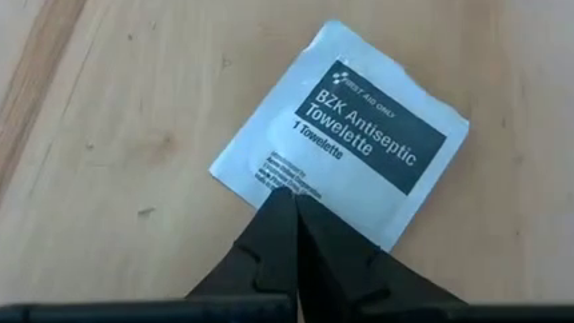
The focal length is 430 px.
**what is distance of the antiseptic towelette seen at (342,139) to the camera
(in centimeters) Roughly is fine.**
11 cm

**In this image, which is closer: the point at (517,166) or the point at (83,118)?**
the point at (83,118)

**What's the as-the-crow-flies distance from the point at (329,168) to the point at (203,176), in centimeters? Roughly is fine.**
3 cm

